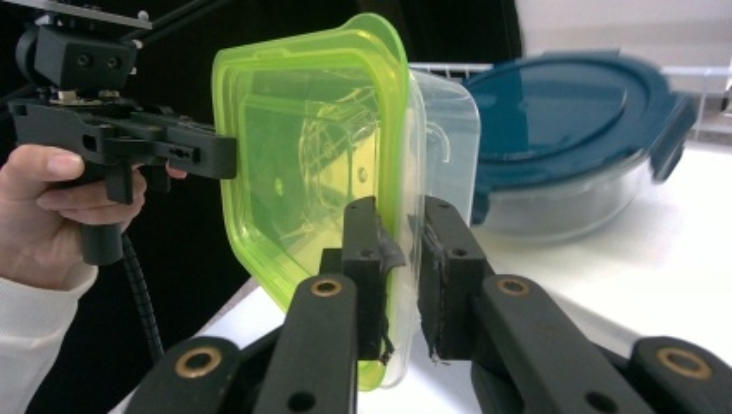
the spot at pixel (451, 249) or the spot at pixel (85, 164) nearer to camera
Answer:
the spot at pixel (451, 249)
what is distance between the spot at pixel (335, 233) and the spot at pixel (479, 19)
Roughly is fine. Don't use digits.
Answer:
fifty-three inches
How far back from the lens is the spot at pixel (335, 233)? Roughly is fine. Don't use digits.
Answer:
eight inches
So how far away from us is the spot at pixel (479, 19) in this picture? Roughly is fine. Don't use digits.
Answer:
fifty-one inches
